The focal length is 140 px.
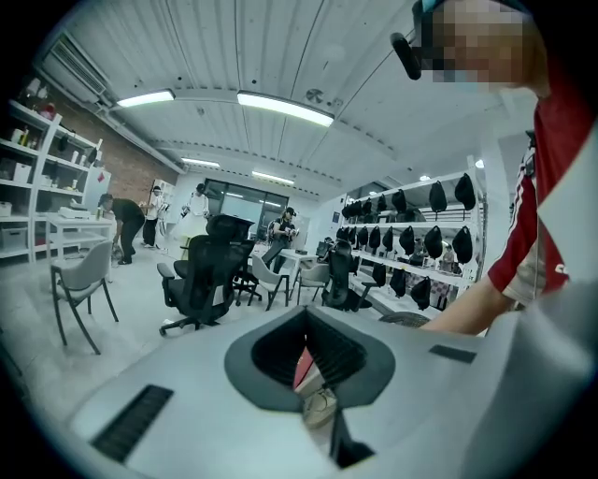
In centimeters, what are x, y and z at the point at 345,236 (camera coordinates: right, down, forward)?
(72.3, -1.7, 228.8)

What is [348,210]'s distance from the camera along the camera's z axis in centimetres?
228.9

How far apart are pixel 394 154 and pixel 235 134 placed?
312.5 centimetres

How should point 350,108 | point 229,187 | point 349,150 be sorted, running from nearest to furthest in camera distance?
point 350,108, point 349,150, point 229,187

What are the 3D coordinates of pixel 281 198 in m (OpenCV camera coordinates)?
(-0.705, -1.355, 4.838)

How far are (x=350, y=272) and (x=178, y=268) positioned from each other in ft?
7.12

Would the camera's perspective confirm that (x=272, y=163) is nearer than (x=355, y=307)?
No

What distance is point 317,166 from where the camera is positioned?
3.35 meters

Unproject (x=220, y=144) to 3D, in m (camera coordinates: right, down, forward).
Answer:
(-2.014, -2.288, 2.828)

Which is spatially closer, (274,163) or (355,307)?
(355,307)

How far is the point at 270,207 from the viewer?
15.838 ft

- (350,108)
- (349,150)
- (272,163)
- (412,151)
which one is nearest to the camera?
(350,108)

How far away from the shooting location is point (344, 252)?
5.089 feet

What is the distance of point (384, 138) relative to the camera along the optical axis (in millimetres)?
1830

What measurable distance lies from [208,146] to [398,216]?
439.0 cm

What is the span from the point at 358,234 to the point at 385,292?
33.23 inches

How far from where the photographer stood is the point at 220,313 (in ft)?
3.04

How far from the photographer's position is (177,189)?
3.90 m

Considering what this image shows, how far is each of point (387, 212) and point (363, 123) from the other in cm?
138.0

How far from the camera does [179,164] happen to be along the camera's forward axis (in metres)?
3.57

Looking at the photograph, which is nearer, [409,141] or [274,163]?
[409,141]

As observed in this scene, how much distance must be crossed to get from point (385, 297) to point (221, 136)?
4138mm

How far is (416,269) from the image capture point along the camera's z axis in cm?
105.6
